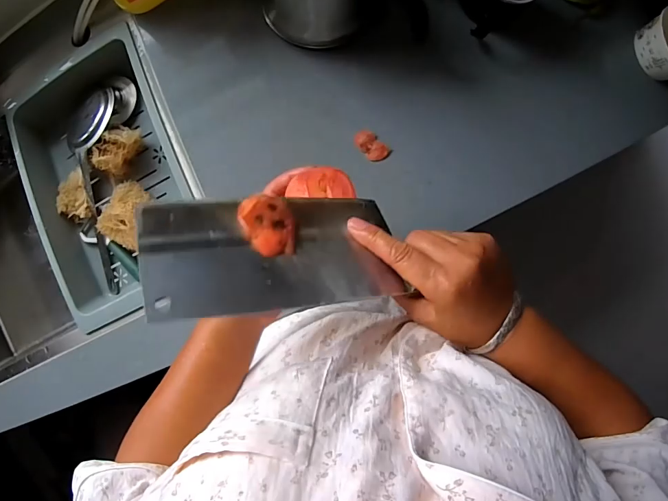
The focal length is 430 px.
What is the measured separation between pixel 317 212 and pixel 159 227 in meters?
0.119

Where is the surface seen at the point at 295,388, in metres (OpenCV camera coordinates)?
(-0.023, 0.085, 0.250)

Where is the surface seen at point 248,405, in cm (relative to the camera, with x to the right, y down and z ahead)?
(-5.2, 9.4, 24.0)

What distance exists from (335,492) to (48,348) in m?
0.556

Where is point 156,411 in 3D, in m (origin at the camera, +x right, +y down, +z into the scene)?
(-0.159, 0.145, 0.338)

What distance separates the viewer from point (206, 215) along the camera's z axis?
0.909 ft

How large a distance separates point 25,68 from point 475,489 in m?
0.797

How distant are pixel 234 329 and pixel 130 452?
0.157 m

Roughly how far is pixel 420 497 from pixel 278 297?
0.148 m

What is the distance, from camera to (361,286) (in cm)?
29.5

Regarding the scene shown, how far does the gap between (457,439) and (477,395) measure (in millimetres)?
44

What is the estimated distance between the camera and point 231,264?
10.38 inches

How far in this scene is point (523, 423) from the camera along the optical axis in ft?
0.761

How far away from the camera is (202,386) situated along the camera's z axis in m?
0.350

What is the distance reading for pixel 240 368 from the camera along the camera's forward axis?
37.4 cm

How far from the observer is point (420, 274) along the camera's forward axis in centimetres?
29.2

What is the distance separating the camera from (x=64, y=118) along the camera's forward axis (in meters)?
0.565

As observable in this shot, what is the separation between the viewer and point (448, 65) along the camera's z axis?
0.502 m
